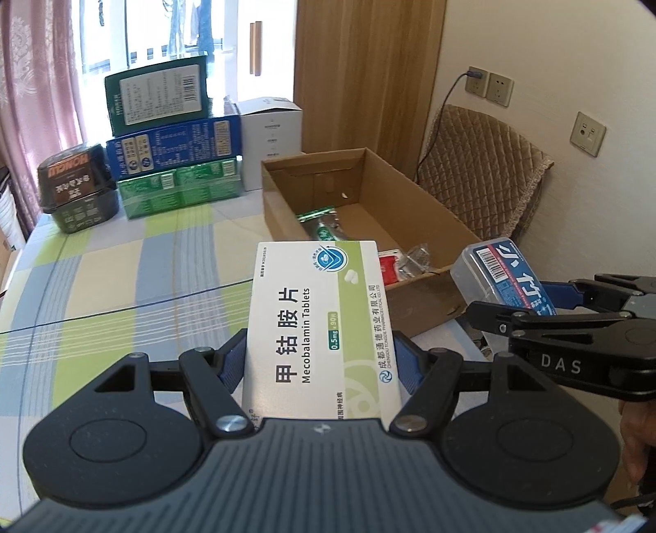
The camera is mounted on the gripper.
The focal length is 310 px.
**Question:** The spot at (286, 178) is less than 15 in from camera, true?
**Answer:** No.

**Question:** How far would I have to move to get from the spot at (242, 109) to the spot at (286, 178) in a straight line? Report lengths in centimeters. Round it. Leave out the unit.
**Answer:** 21

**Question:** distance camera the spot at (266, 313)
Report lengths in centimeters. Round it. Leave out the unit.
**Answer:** 14

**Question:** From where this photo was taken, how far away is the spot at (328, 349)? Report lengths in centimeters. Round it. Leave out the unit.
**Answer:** 13

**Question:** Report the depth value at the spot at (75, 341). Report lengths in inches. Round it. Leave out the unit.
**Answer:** 14

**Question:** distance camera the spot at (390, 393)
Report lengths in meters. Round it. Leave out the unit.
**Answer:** 0.12

